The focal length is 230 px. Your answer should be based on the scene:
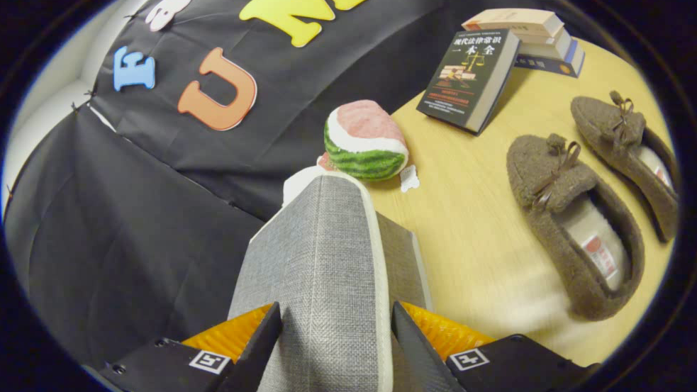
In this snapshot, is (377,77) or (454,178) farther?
(377,77)

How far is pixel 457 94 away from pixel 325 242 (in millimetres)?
394

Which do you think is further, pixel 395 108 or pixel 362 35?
pixel 395 108

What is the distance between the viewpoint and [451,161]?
0.36 m

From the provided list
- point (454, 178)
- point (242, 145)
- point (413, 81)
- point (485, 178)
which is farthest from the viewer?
point (242, 145)

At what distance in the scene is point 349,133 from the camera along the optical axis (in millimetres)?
410

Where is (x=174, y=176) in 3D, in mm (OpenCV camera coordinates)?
(-777, -112, 798)

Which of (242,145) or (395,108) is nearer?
(395,108)

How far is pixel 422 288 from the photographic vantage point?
24.1 cm

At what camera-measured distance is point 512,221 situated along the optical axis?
0.721 feet

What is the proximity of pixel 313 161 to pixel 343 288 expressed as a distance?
0.76m

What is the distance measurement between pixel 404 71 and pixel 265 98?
469mm

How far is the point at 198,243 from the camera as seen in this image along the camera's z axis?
77.5 centimetres

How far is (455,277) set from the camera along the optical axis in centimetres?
24.0

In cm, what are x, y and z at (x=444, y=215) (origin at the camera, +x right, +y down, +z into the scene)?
(13.9, 3.1, 31.1)

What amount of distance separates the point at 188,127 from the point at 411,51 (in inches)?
35.17

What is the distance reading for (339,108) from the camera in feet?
1.64

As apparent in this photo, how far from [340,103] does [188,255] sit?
0.88m

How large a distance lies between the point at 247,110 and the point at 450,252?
31.13 inches

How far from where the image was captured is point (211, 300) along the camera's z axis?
27.89 inches

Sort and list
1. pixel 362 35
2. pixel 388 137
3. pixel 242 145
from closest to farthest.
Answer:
pixel 388 137 → pixel 362 35 → pixel 242 145

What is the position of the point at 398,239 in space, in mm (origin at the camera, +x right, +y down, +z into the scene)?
(61, 59, 267)

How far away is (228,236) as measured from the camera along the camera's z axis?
87.6cm
